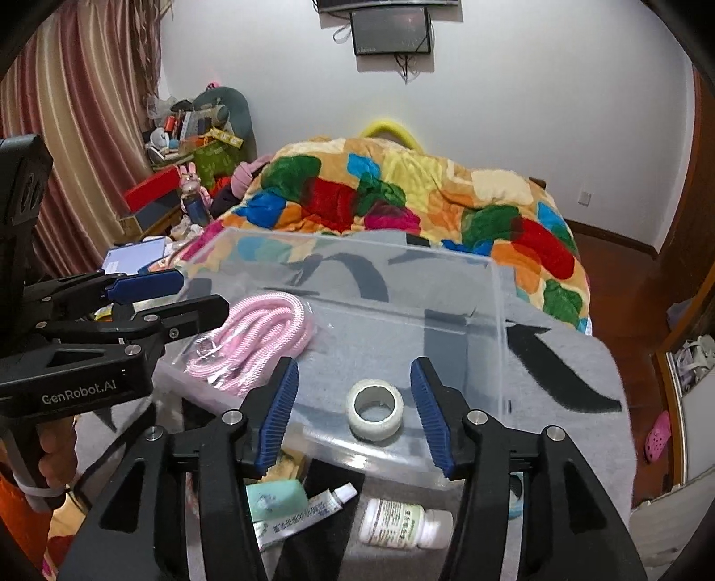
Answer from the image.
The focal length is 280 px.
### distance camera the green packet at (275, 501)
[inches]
4.8

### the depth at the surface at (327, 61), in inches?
44.6

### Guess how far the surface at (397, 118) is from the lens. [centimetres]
131.6

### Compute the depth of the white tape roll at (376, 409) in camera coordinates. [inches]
7.2

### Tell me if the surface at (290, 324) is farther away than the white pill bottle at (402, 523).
Yes.

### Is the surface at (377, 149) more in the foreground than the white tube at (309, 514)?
No.

